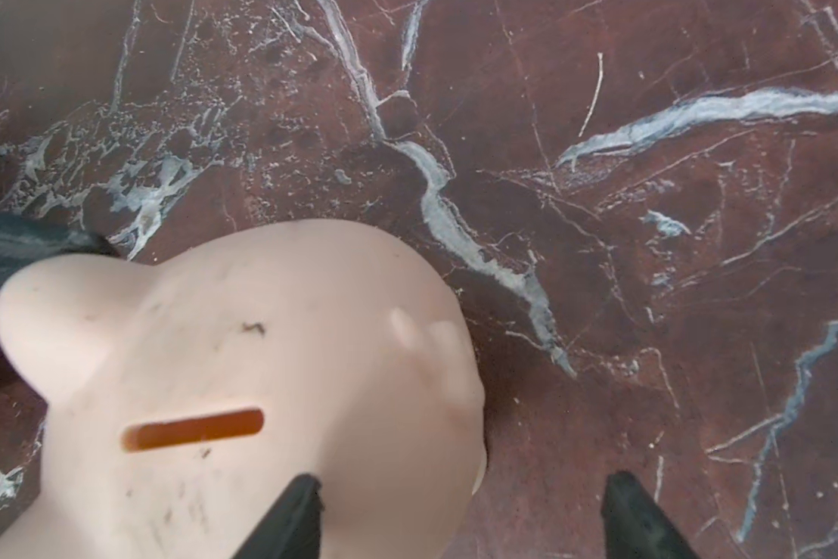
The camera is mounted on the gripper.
<question>Approach-axis distance from fingertips to the peach piggy bank at (247, 363), please.</question>
<answer>17 mm.</answer>
<question>Figure out if the end effector must move up or down in its own image frame to point at the peach piggy bank at (247, 363).
(A) down
(B) up</question>
<answer>B</answer>
<question>How much left-right adjustment before the fingers are lined up with the peach piggy bank at (247, 363)?
(A) 44 mm to the left
(B) 44 mm to the right</question>
<answer>A</answer>
